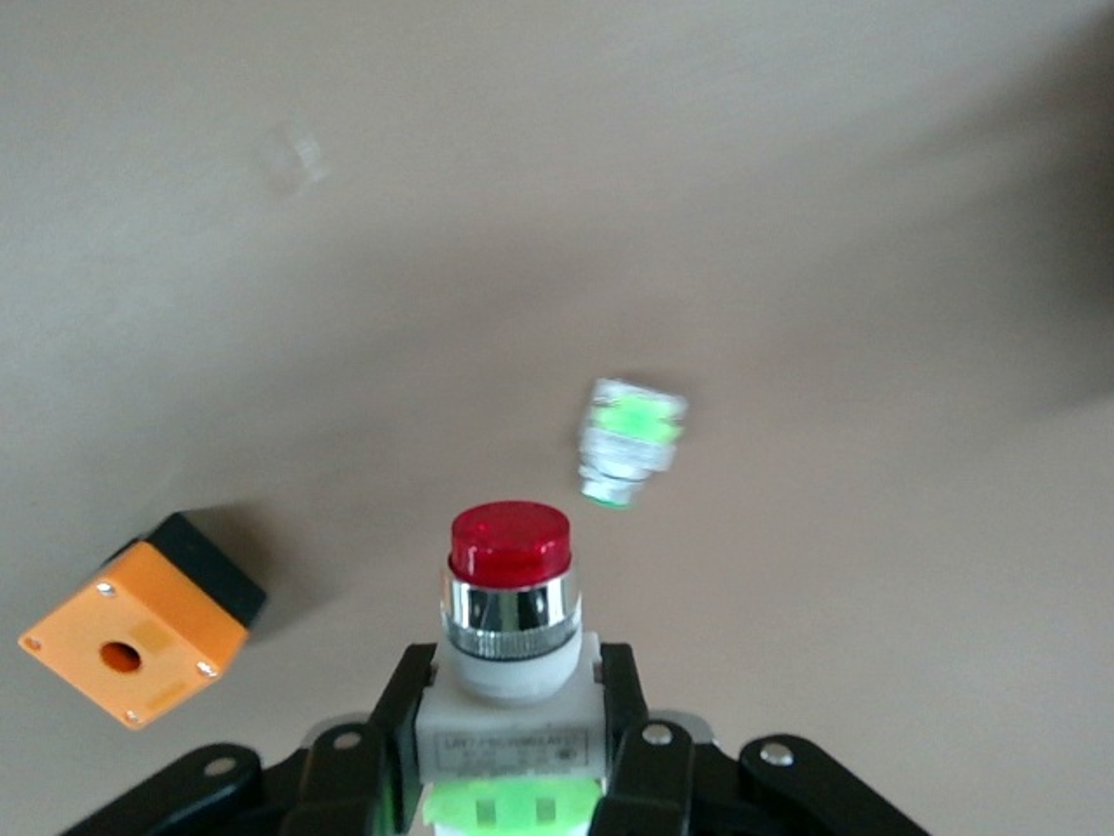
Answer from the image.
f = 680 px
A string stretched from the red button @ <509, 544> to the orange box @ <152, 631> would measure 30.5 centimeters.
The red button has a width of 2.2 centimeters.
Of the two, the red button and the orange box, the farther is the orange box.
